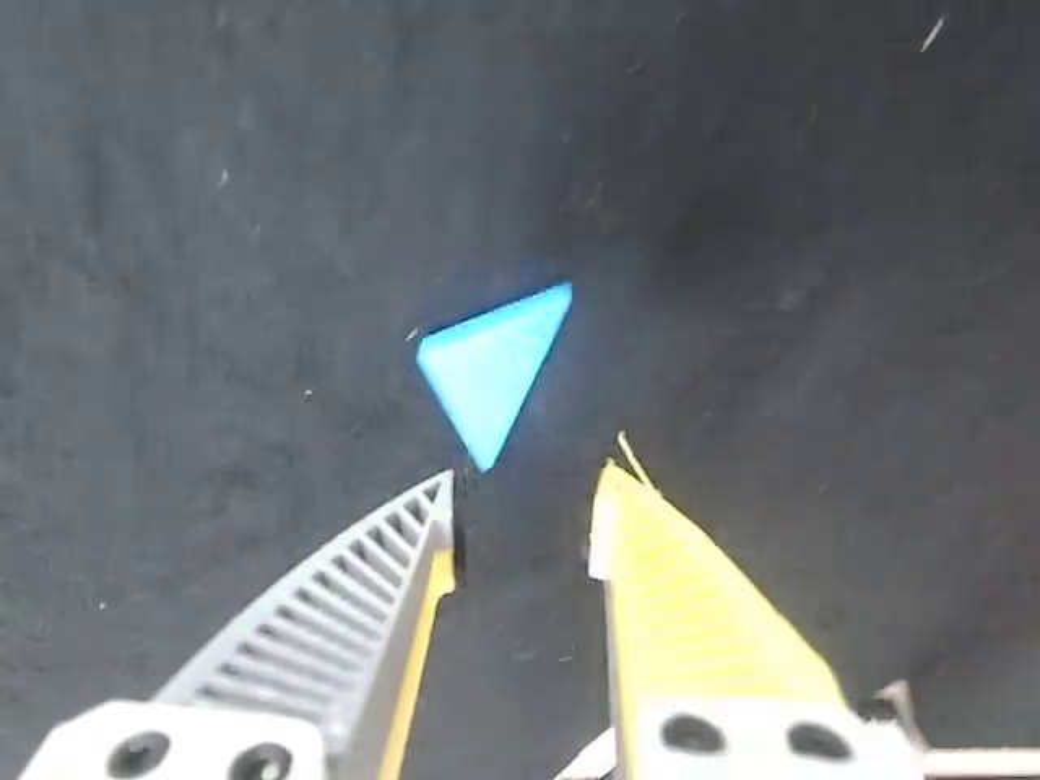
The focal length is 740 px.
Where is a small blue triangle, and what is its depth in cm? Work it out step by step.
Position in the image: (481, 364)
Endpoints: (435, 333), (533, 380)
Apparent span = √((533 − 435)² + (380 − 333)²) = 109 px
Real span ≈ 2.4 cm
Distance from the camera = focal length × real span ÷ apparent span = 740 × 2.4 ÷ 109 = 16.3 cm
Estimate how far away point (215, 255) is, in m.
0.142
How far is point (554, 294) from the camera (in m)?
0.151
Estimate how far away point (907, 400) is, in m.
0.175
